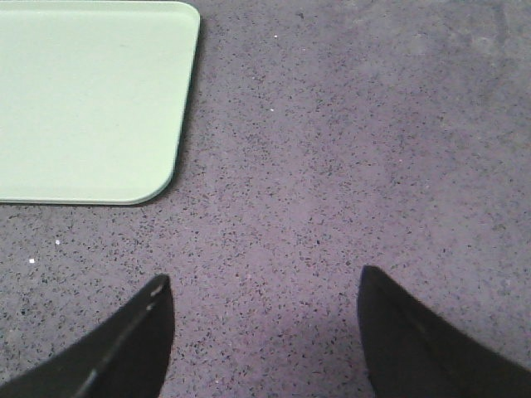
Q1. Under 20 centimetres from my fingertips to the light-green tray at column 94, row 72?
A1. Nope.

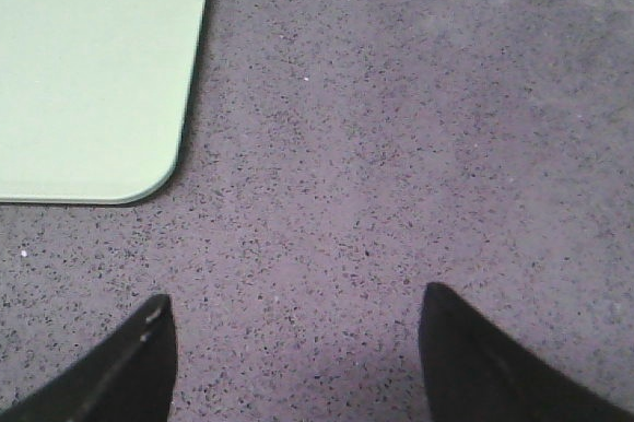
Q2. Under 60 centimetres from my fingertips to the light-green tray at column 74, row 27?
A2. Yep.

